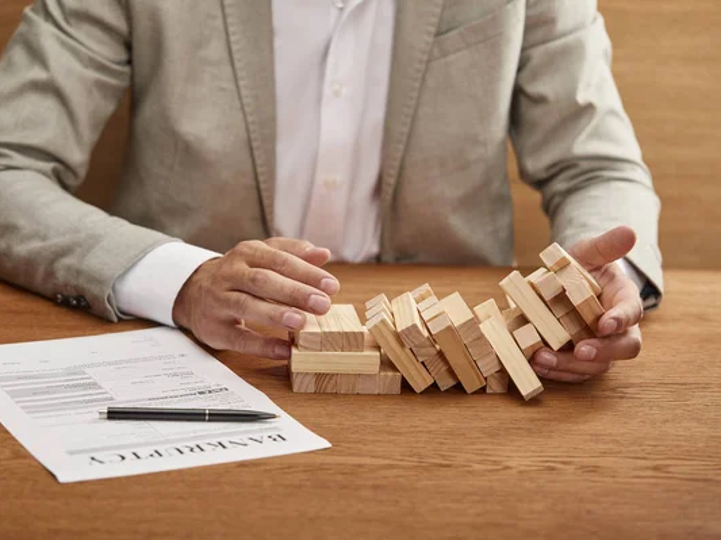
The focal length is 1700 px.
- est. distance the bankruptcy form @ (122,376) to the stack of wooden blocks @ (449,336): 0.3 meters.
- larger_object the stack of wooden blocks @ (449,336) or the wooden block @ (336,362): The stack of wooden blocks.
